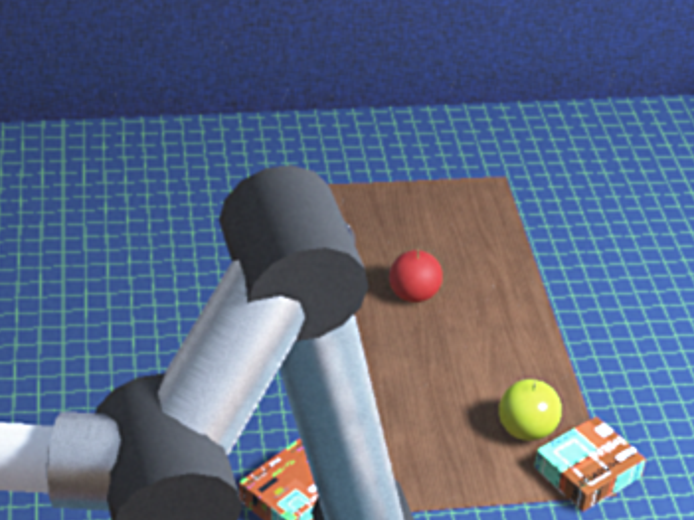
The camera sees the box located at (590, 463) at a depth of 1.48 meters.
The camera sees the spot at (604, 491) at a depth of 1.47 meters.
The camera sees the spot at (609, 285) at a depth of 1.73 meters.
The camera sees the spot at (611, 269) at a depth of 1.75 meters.
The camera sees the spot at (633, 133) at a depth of 1.96 meters.
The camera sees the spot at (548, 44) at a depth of 1.98 meters.
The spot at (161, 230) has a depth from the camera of 1.76 meters.
